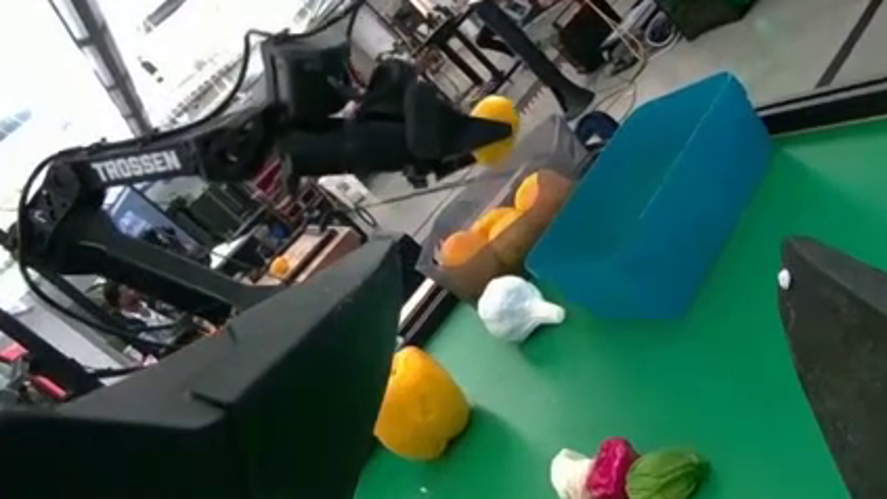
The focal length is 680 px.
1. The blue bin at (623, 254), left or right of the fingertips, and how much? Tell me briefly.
Close to 50 mm to the right.
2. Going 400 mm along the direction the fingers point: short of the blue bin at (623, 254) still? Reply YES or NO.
NO
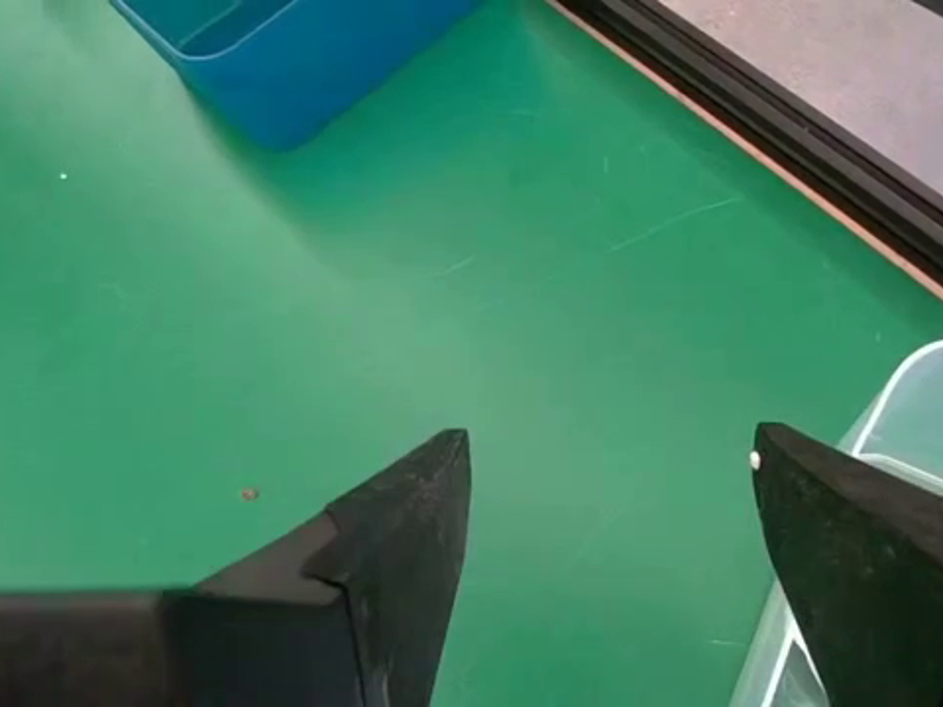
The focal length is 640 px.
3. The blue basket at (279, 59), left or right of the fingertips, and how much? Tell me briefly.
Close to 127 mm to the left.
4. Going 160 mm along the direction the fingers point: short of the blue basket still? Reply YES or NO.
YES
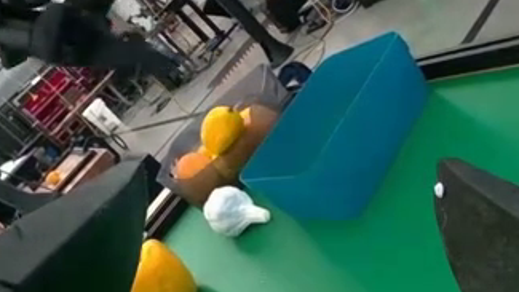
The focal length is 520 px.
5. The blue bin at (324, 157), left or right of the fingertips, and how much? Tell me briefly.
Close to 56 mm to the right.
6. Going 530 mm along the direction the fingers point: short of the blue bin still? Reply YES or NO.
NO
